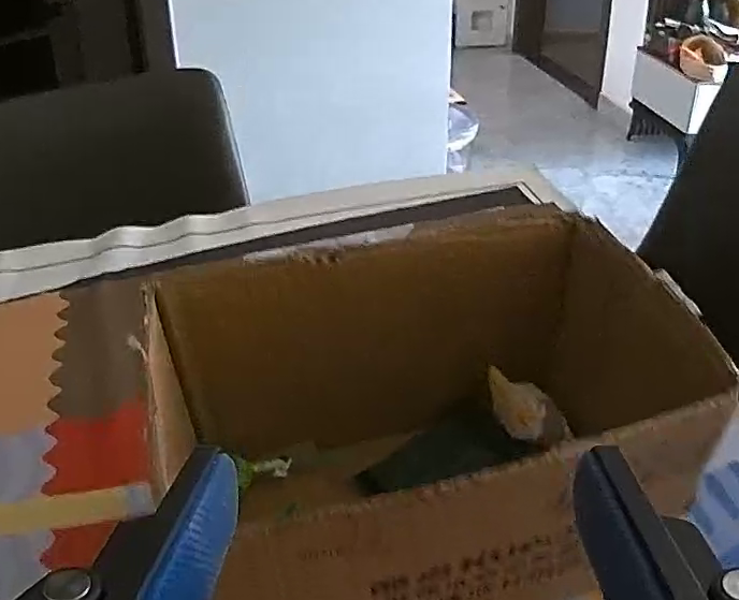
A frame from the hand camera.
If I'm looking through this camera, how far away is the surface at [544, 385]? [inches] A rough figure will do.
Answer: It's about 16 in away.
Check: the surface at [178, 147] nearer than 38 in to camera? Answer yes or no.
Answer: Yes.
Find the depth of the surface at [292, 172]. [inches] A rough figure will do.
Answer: The camera is 58 in from the surface at [292, 172].
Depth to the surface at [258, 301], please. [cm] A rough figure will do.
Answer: The camera is 32 cm from the surface at [258, 301].
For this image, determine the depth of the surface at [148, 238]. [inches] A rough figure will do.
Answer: Approximately 24 in.
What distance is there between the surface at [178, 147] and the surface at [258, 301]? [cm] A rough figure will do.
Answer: Estimated: 46 cm.
